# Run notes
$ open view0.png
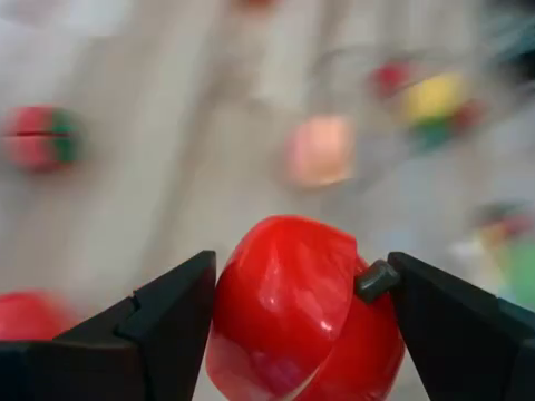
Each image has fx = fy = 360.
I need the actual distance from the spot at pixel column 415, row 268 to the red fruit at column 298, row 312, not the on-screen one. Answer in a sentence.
Measured point to point, the spot at pixel column 415, row 268 and the red fruit at column 298, row 312 are 33 mm apart.
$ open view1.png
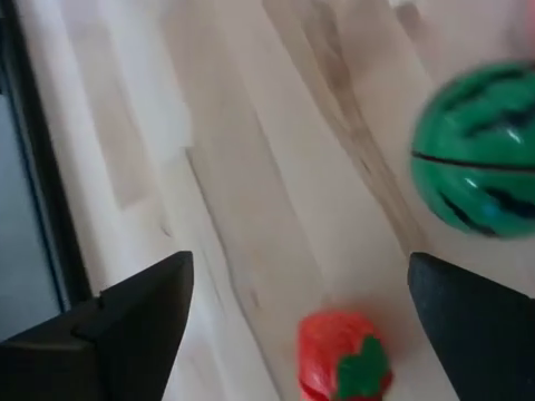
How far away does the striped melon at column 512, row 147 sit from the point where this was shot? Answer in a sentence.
Along the camera's viewing axis, the striped melon at column 512, row 147 is 110 mm out.
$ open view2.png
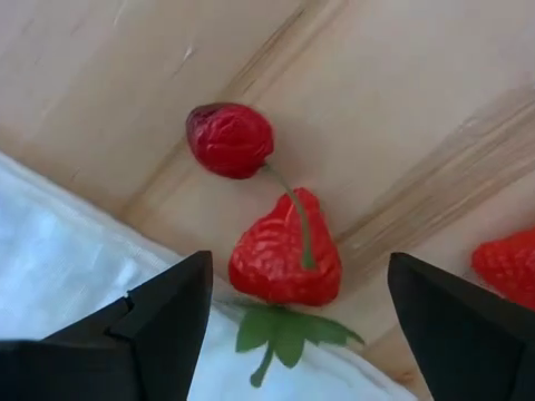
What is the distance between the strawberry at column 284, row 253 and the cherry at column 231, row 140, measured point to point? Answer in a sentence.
The strawberry at column 284, row 253 and the cherry at column 231, row 140 are 35 mm apart.
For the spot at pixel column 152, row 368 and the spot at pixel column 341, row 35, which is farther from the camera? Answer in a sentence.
Of the two, the spot at pixel column 152, row 368 and the spot at pixel column 341, row 35, the farther is the spot at pixel column 341, row 35.
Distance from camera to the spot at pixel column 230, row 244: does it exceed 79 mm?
yes
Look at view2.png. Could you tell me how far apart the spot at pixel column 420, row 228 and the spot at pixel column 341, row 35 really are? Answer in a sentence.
distance from the spot at pixel column 420, row 228 to the spot at pixel column 341, row 35 is roughly 66 mm
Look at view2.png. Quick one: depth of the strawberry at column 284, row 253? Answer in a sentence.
The range from the camera to the strawberry at column 284, row 253 is 102 mm.
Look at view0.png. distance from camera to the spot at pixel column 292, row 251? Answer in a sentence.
The spot at pixel column 292, row 251 lies at roughly 92 mm from the camera.
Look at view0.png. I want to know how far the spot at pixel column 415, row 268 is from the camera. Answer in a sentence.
The depth of the spot at pixel column 415, row 268 is 92 mm.
